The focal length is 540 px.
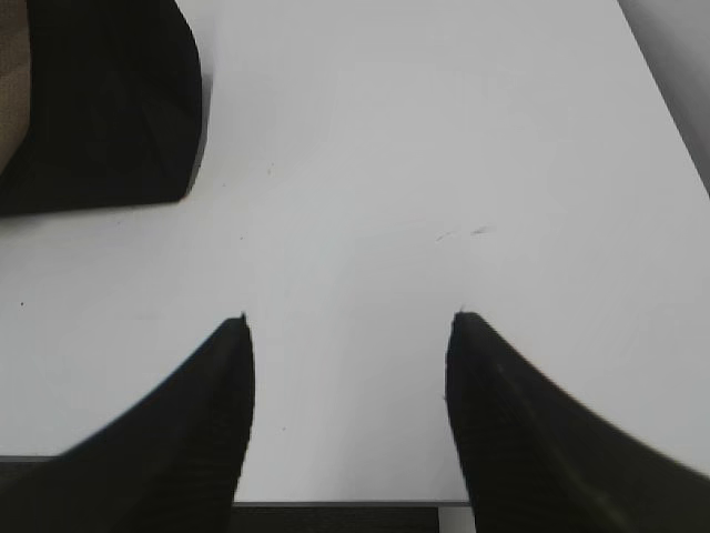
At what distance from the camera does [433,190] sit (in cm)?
39.5

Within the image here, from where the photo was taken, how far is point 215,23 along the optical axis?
51.5cm

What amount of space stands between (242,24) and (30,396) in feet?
1.189

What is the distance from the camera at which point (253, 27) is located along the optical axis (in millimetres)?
510

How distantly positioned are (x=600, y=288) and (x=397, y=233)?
0.134 metres

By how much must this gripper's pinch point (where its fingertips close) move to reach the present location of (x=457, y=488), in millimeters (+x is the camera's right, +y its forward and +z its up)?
(53, 164, -100)

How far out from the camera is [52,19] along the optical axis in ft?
0.991

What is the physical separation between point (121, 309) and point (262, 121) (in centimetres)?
18.3

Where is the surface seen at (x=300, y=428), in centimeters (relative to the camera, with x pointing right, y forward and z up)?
(-3.2, 30.4, -10.1)

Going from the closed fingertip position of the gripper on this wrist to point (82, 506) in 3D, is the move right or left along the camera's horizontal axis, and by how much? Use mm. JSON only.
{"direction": "left", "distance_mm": 28}

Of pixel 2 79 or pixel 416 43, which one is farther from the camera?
pixel 416 43

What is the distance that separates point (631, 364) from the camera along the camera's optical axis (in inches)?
12.53

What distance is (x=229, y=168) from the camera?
1.359 ft

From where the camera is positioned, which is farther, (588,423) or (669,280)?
(669,280)

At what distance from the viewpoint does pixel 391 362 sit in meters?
0.324

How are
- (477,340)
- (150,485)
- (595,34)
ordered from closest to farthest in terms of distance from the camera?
(150,485) < (477,340) < (595,34)

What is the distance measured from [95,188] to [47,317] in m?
0.091

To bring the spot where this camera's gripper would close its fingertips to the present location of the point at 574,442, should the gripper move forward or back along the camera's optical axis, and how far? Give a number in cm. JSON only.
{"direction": "back", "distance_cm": 4.8}

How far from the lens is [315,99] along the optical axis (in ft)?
1.488

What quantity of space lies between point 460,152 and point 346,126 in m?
0.093

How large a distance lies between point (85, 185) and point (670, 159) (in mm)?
417

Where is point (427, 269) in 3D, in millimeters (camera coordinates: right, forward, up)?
(46, 358, -15)

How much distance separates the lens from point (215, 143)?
42.9cm

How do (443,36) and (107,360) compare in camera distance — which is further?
(443,36)

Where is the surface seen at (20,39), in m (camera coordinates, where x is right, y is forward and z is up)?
(-0.188, 0.306, 0.115)

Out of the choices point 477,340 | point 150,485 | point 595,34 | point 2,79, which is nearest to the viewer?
point 150,485

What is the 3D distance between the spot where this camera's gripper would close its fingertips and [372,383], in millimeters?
203
